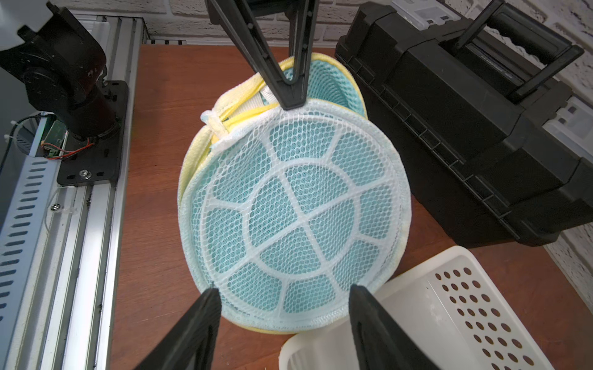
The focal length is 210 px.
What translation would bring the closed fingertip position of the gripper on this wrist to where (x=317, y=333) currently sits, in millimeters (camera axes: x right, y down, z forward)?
(29, 85, 104)

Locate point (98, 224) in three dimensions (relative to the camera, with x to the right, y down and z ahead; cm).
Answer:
(-25.0, 5.4, 27.7)

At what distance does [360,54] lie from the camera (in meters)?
0.358

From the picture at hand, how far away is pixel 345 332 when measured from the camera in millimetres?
266

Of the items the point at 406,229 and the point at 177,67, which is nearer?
the point at 406,229

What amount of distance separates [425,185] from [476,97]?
14.2 cm

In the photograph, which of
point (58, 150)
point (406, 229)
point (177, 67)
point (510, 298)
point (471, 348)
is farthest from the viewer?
point (177, 67)

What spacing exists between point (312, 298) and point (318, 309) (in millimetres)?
12

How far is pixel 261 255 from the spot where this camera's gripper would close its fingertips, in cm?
7.7

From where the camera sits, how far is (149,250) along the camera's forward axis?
0.274m

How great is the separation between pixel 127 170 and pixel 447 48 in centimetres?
51.7

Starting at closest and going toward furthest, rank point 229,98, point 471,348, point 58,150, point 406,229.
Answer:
point 229,98 < point 406,229 < point 471,348 < point 58,150

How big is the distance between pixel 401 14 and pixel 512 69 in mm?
168

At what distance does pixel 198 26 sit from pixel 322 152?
547 mm

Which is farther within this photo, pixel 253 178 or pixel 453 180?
pixel 453 180

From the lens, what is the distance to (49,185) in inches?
11.21

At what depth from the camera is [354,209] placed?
0.177 metres

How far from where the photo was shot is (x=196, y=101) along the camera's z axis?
0.395 metres

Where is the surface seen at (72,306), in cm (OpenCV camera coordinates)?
(-24.5, 13.5, 23.9)

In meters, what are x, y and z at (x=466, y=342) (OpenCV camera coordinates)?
(0.240, 0.199, 0.276)

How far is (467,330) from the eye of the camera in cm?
27.3

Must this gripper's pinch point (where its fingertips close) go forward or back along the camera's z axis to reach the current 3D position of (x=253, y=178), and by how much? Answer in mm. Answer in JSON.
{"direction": "forward", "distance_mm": 54}

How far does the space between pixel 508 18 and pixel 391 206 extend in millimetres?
325

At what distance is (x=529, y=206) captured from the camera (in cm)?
25.1

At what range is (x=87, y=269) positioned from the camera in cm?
25.4

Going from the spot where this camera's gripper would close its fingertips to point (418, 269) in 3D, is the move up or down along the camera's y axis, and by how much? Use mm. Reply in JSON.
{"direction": "down", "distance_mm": 42}

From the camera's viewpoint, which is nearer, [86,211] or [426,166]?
[86,211]
